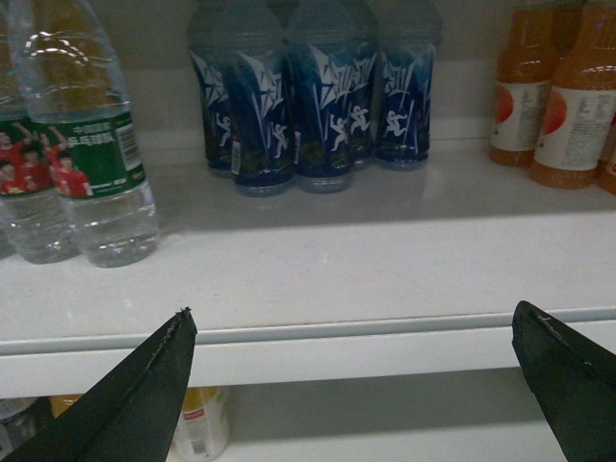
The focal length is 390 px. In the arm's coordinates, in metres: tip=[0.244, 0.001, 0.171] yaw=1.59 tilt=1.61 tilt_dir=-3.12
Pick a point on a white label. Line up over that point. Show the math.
White label: at (197, 423)
Where the gripper would land: below the picture
Gap right in the picture ≈ -0.146 m
Gap up in the picture ≈ 0.207 m
Picture right, in the arm's axes = (cos(yaw), sin(yaw)) = (cos(1.59), sin(1.59)) = (-0.019, 1.000)
Picture up, in the arm's axes = (-sin(yaw), cos(yaw)) = (-1.000, -0.019)
Move = gap right × picture right + gap up × picture up = -0.146 × (-0.019, 1.000) + 0.207 × (-1.000, -0.019) = (-0.204, -0.150) m
Goal = tip + move = (0.244, 0.001) + (-0.204, -0.150) = (0.040, -0.149) m
Distance to move = √((-0.204)² + (-0.150)²) = 0.253 m
Lined up already (within 0.02 m)? 0.253 ≥ 0.02, so no
